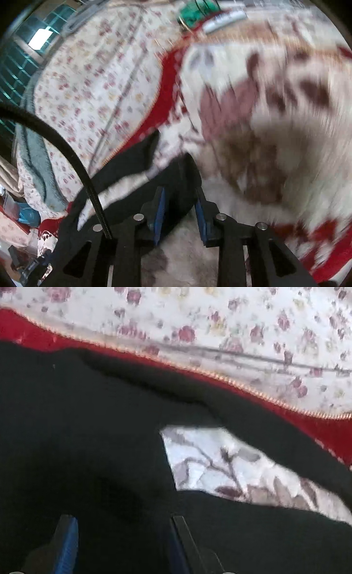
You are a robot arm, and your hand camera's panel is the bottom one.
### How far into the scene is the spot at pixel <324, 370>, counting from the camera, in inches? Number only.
19.7

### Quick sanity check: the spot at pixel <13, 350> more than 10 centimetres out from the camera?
Yes.

